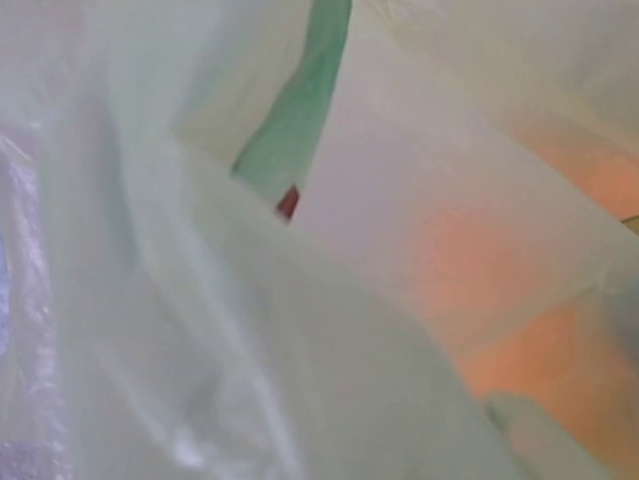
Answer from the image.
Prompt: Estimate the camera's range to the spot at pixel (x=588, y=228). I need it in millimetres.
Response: Close to 181 millimetres.

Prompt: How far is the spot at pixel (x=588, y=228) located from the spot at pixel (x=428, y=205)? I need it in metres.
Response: Close to 0.050 metres.

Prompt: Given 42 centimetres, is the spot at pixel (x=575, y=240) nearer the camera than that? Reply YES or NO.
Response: YES

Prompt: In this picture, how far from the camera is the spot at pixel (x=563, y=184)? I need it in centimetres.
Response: Approximately 18.4 centimetres.

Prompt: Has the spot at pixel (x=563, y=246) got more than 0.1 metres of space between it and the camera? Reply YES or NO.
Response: YES

